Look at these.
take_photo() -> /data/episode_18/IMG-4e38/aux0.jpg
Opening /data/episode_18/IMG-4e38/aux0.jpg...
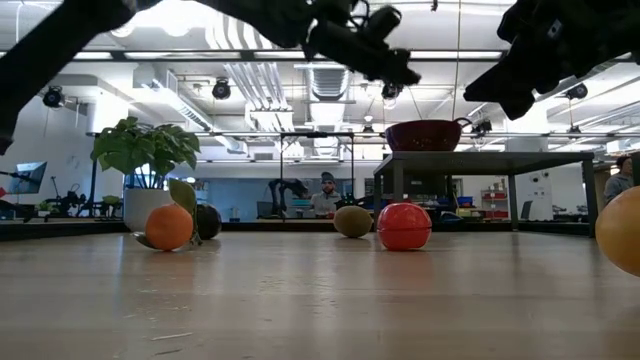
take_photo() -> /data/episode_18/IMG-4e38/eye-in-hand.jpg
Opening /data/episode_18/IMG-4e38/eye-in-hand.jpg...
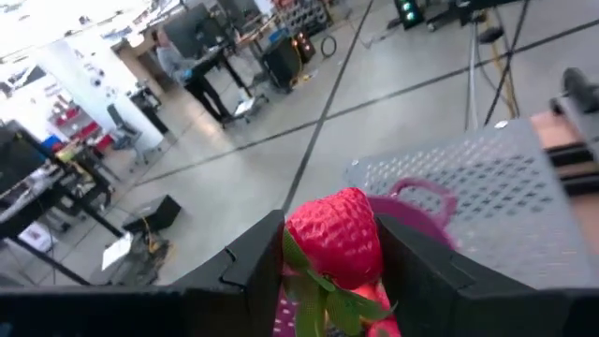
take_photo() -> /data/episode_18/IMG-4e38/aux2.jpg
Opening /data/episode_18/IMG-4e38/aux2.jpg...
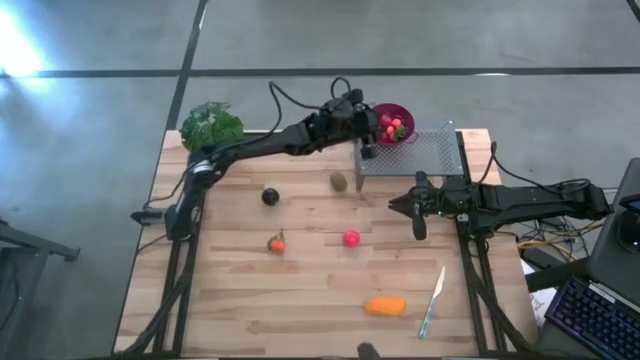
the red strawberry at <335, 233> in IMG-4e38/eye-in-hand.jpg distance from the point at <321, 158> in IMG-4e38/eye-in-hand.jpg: 239 centimetres.
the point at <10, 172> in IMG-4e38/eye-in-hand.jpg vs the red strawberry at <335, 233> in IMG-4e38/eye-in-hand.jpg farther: The point at <10, 172> in IMG-4e38/eye-in-hand.jpg.
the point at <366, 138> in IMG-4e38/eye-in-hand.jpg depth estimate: 236 centimetres.
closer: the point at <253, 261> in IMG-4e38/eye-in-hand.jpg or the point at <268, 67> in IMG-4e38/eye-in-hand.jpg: The point at <253, 261> in IMG-4e38/eye-in-hand.jpg.
